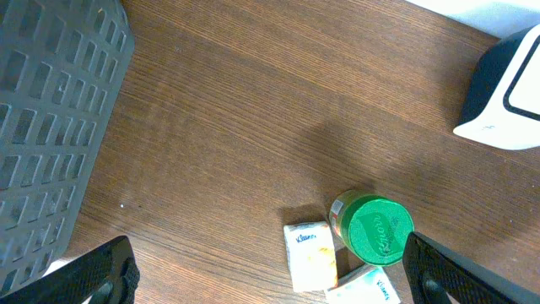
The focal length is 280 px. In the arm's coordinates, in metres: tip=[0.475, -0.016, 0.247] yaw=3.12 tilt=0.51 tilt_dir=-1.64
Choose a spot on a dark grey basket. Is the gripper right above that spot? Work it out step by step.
Dark grey basket: at (66, 38)
Where the gripper would land: (264, 190)
Error right in the image ~ -0.161 m
Error up in the image ~ 0.131 m
Image right, in the arm's axes = (cos(yaw), sin(yaw)) = (cos(3.12), sin(3.12)) = (-1.000, 0.022)
Image up, in the arm's axes = (-sin(yaw), cos(yaw)) = (-0.022, -1.000)
Move = error right * image right + error up * image up = -0.161 * (-1.000, 0.022) + 0.131 * (-0.022, -1.000) = (0.158, -0.135) m
Goal = tip + move = (0.475, -0.016) + (0.158, -0.135) = (0.633, -0.151) m
Length of the move = sqrt(0.158**2 + (-0.135)**2) = 0.208 m
Lined up (within 0.02 m)? 0.208 >= 0.02, so no
